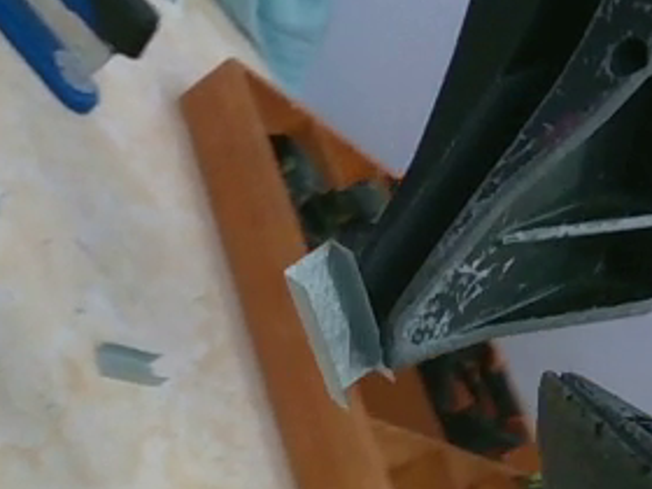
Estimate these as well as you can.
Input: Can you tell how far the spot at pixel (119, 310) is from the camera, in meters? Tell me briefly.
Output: The spot at pixel (119, 310) sits 0.463m from the camera.
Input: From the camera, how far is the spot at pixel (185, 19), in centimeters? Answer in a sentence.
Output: The camera sees the spot at pixel (185, 19) at a depth of 74.1cm.
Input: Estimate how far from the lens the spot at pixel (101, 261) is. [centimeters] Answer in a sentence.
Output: From where the picture was taken, the spot at pixel (101, 261) is about 47.0cm away.
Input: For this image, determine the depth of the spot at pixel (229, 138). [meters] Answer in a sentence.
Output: The spot at pixel (229, 138) appears at a camera distance of 0.613m.
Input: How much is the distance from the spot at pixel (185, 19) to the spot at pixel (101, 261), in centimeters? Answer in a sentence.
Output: The real-world distance between the spot at pixel (185, 19) and the spot at pixel (101, 261) is approximately 32.2cm.
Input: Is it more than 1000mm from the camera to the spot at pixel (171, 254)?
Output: no
